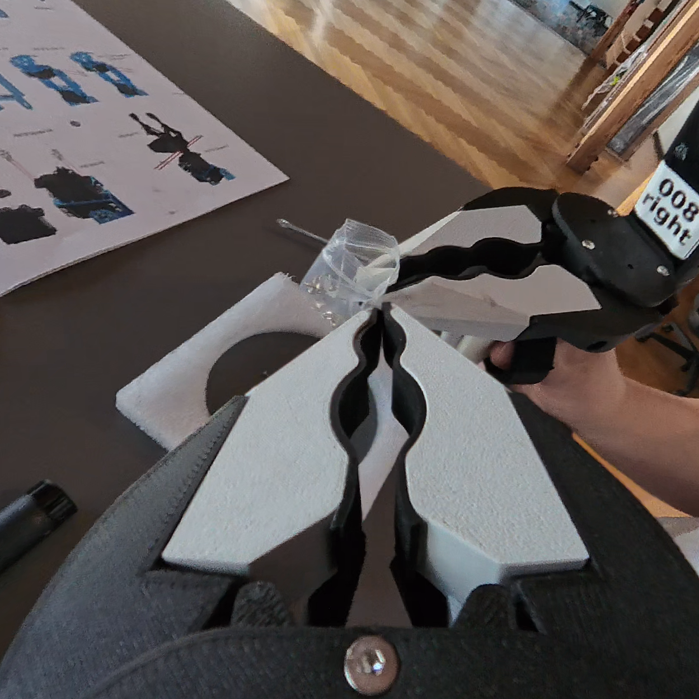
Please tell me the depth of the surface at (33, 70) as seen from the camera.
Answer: 31.0 cm
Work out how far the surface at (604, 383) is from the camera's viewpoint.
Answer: 25.6 cm
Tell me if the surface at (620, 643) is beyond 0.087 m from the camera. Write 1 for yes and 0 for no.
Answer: 0
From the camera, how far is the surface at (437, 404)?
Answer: 9.2 cm
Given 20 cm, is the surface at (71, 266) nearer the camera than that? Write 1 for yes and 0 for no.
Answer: 0
